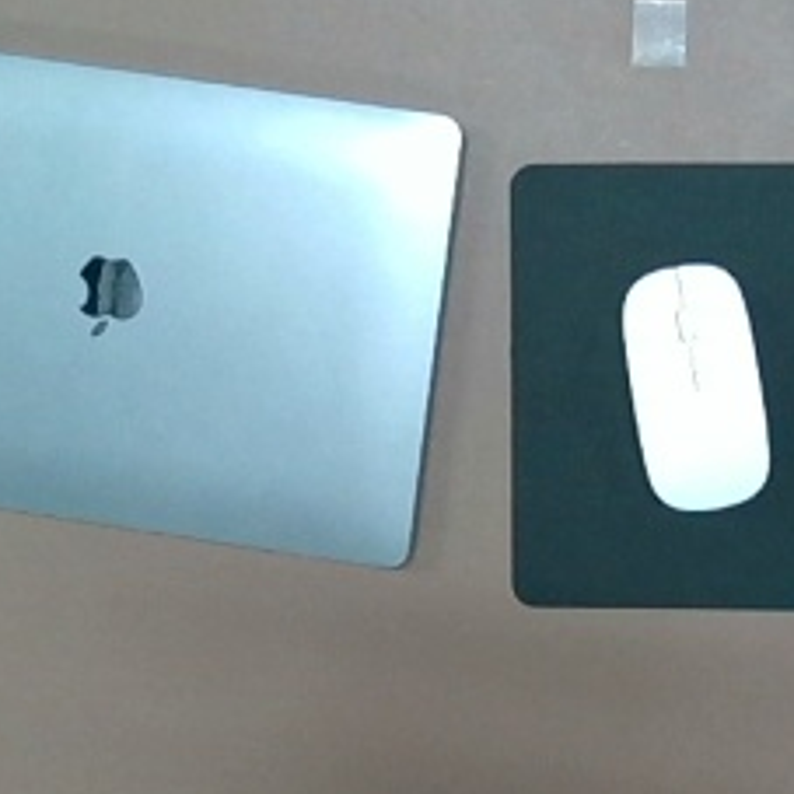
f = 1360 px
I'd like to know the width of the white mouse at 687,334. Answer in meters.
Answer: Approx. 0.058 m.
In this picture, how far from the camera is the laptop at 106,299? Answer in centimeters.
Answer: Approx. 62.9 cm.
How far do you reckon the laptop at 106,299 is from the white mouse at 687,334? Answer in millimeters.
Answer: Approx. 270 mm.
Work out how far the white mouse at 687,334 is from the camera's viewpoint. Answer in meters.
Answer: Approx. 0.622 m.
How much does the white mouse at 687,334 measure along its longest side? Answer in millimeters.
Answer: Approx. 113 mm.
